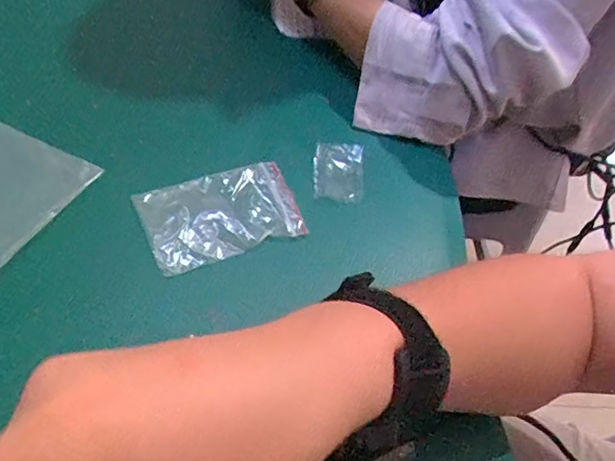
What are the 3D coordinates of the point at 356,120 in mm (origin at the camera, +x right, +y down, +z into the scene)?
(46, -102, 480)

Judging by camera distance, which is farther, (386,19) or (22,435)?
(386,19)

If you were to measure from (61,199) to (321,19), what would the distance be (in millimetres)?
312

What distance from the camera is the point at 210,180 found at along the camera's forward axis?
407mm

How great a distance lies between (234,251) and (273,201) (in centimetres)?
5.7

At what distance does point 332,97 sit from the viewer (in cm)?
49.4

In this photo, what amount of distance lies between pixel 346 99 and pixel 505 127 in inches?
9.15

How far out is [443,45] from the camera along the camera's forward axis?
0.434 m

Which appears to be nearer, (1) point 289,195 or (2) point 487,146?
(1) point 289,195

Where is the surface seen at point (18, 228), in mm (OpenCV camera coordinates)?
(-204, -1, 365)

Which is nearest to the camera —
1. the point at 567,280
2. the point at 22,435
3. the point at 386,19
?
the point at 22,435

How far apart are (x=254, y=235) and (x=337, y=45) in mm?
242

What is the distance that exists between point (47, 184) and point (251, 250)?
0.535 feet

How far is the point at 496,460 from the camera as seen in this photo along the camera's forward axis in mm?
306

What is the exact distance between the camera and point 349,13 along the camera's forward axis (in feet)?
1.640

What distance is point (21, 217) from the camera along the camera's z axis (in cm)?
37.1

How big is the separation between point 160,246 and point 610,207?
67.0cm

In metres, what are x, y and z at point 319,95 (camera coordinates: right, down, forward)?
(0.012, -0.130, 0.498)

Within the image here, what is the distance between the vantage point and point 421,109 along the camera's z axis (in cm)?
45.6

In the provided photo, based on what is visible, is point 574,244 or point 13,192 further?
point 574,244

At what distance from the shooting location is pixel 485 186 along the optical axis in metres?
0.701

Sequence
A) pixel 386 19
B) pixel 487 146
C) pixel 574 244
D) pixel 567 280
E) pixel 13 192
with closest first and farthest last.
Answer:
pixel 567 280
pixel 13 192
pixel 386 19
pixel 487 146
pixel 574 244

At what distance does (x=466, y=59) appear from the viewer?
1.377 feet
